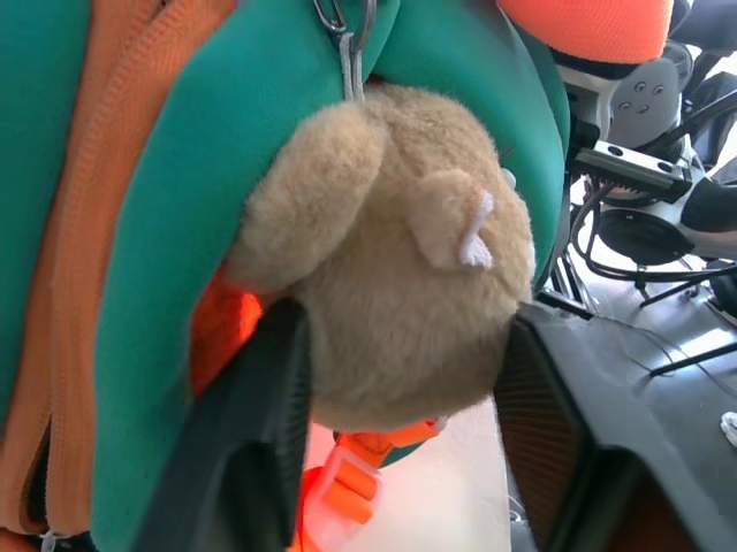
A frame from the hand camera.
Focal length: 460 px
Q: Could you tell me the width of the plush toy at pixel (393, 309) in mm? Tell me briefly.
A: Best guess: 51 millimeters.
Q: Tell me the distance between the camera and the plush toy at pixel (393, 309). (in mm) Tell me briefly.
A: Approximately 86 millimeters.
